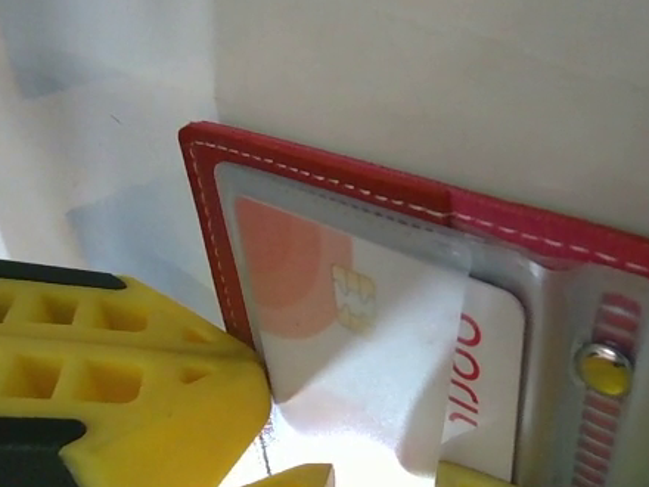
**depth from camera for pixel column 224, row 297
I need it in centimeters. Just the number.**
12

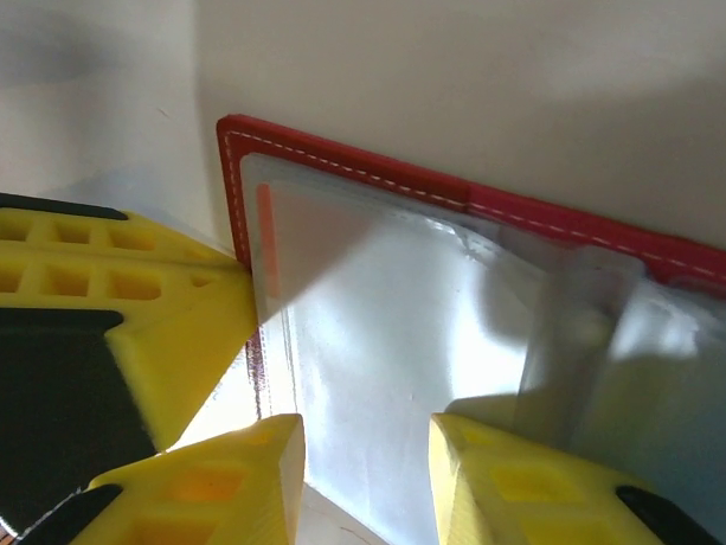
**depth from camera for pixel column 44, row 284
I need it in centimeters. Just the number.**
9

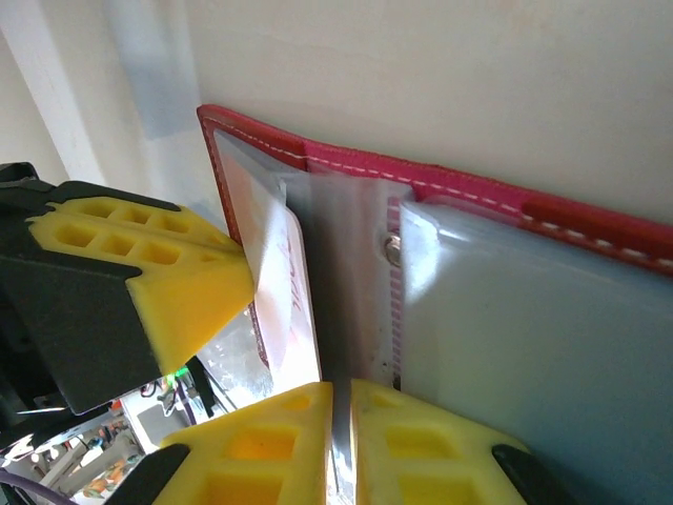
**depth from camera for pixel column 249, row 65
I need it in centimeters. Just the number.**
9

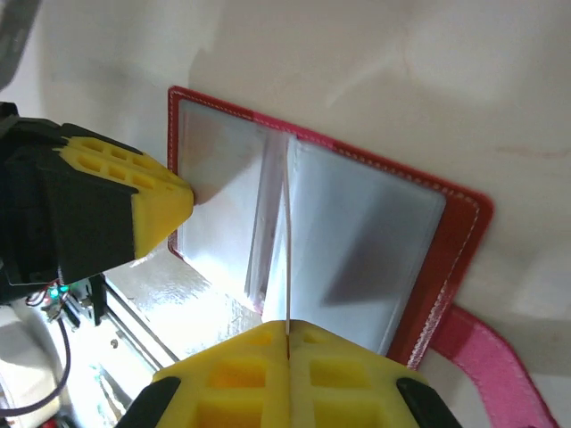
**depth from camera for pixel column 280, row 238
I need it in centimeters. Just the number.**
16

